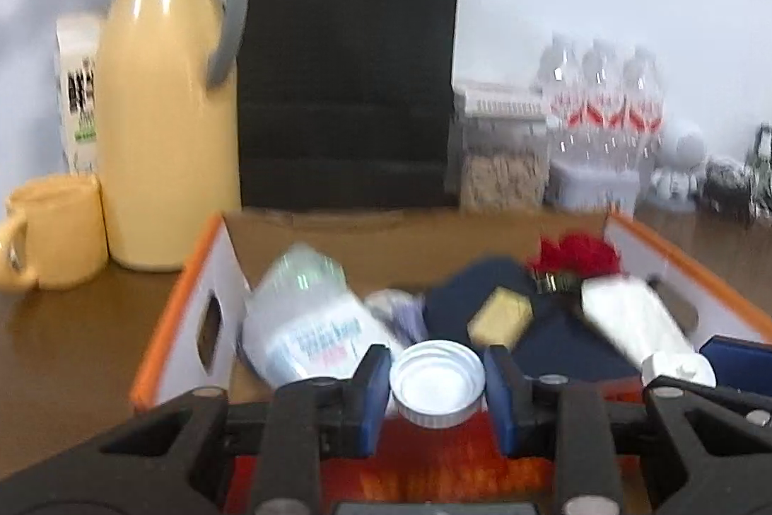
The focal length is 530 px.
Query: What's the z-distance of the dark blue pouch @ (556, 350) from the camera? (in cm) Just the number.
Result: 27.6
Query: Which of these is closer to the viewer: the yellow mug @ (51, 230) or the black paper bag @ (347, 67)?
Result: yellow mug
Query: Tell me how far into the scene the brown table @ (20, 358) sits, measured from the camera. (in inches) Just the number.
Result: 11.0
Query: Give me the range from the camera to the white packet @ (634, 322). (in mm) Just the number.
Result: 274
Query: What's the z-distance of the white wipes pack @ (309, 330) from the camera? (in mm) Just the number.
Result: 258
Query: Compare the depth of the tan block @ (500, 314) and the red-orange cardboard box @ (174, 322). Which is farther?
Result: tan block
